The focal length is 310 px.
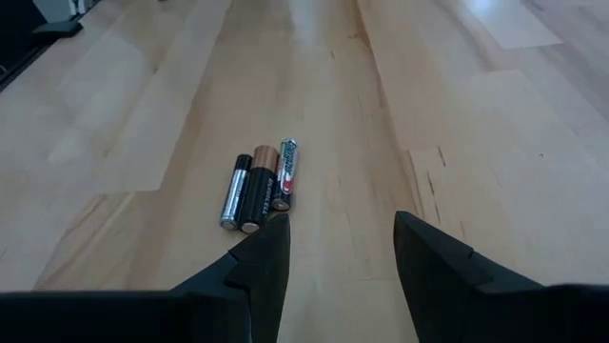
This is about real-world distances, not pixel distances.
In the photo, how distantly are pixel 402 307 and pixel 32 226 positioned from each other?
19.6 cm

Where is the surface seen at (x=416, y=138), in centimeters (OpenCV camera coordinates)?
(6.2, -1.9, 17.7)

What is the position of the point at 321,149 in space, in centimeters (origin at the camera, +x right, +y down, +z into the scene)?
(0.8, -1.4, 18.1)

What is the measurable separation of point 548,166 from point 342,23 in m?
0.203

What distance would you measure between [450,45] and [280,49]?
13.6 centimetres

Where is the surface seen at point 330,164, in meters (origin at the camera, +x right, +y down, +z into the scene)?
(0.013, -0.005, 0.172)

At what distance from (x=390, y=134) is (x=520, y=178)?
0.068m

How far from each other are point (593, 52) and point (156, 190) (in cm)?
29.5

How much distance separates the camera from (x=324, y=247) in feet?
0.461

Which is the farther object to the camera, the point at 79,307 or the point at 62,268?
the point at 62,268

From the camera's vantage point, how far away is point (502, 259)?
0.415 ft

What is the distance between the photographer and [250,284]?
2.46 inches

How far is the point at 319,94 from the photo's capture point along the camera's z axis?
215mm

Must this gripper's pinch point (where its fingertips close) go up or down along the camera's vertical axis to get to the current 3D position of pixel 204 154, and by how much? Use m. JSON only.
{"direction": "up", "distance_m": 0.030}

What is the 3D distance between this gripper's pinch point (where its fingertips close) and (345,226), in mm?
38

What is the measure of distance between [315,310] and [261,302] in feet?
0.196

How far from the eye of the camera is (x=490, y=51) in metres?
0.224

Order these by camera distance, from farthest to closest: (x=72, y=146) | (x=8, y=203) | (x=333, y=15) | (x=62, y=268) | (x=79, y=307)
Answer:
1. (x=333, y=15)
2. (x=72, y=146)
3. (x=8, y=203)
4. (x=62, y=268)
5. (x=79, y=307)

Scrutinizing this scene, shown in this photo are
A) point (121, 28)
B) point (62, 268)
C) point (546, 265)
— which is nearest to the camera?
point (546, 265)

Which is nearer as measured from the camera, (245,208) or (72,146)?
(245,208)

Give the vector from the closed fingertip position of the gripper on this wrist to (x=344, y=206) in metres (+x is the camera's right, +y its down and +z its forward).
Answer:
(0.008, -0.002, 0.044)

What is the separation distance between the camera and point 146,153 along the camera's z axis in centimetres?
19.8

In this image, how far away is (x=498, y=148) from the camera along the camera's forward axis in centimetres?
16.5

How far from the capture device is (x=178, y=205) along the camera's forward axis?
6.56 inches

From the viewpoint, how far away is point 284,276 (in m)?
0.094

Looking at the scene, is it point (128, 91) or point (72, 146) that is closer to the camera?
point (72, 146)

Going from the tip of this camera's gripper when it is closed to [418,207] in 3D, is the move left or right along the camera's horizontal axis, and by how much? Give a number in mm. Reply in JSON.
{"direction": "right", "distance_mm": 42}
